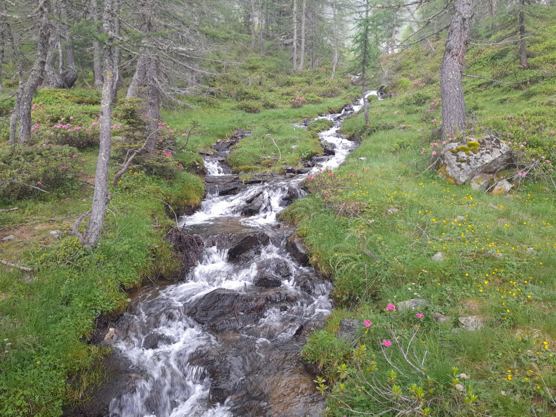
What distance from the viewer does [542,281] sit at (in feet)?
15.1

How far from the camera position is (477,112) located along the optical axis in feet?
45.9

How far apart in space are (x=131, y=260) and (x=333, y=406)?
4.87 meters

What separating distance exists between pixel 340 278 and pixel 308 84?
3082cm

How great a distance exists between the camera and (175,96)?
19688 millimetres

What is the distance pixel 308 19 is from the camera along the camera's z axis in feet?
126

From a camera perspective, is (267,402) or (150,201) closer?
(267,402)

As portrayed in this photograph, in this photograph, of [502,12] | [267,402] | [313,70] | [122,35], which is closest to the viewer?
[267,402]

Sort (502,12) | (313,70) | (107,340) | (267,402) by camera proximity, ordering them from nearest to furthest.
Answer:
(267,402)
(107,340)
(502,12)
(313,70)

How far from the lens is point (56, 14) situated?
32.3ft

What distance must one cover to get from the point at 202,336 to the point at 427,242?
15.7 feet

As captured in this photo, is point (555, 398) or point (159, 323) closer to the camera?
point (555, 398)

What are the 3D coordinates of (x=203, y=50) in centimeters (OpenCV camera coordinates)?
(-215, -453, 847)

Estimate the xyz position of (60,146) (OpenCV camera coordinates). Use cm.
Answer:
(-703, -201, 952)

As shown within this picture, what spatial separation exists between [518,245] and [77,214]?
969cm

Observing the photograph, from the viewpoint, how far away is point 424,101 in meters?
19.7

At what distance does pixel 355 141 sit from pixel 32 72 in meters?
14.6

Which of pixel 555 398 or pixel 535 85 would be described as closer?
pixel 555 398

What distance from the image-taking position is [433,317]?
4.41 meters

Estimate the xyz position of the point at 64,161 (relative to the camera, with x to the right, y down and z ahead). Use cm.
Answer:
(-618, -135, 853)

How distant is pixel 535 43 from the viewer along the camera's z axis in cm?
1962

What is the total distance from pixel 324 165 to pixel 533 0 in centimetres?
1945

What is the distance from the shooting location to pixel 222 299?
608 cm
